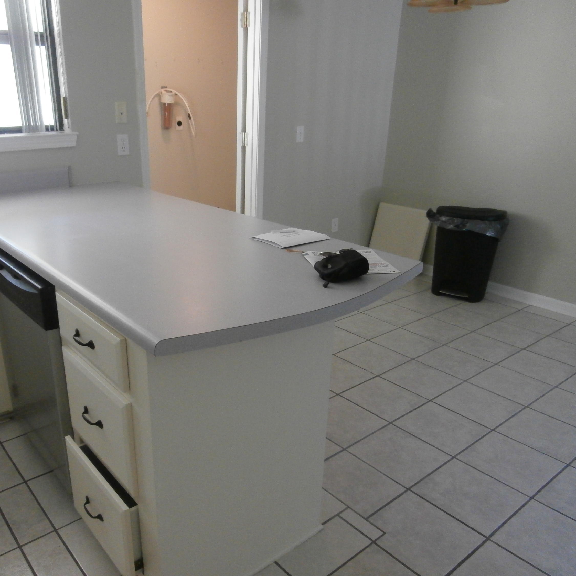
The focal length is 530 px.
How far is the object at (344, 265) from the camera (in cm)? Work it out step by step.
Edge pixels: (317, 272), (367, 258)
Physical span ≈ 13.6 cm
Span in pixels = √((367 - 317)² + (272 - 258)²) = 52 px
Depth = focal length · physical span / span in pixels = 530 · 13.6 / 52 = 138.6 cm
